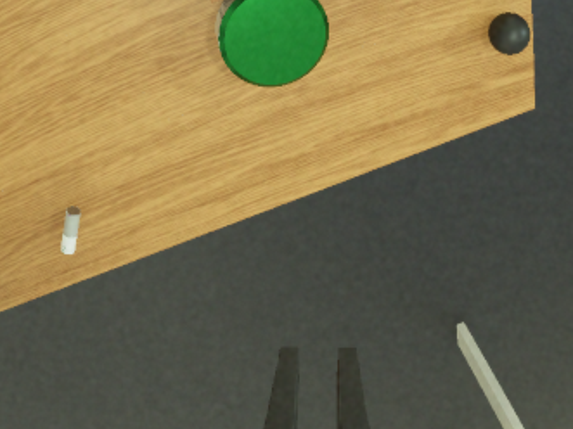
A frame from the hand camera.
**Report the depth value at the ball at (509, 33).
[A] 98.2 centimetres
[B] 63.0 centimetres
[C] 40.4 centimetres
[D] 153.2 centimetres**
C

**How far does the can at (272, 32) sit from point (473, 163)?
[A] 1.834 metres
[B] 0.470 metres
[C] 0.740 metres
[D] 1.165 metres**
D

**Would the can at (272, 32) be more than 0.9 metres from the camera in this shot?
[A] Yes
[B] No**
B

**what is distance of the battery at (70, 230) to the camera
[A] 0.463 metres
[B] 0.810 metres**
A

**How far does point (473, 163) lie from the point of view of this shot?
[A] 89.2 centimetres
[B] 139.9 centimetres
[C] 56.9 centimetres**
B

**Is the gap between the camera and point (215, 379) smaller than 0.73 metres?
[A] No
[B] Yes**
A

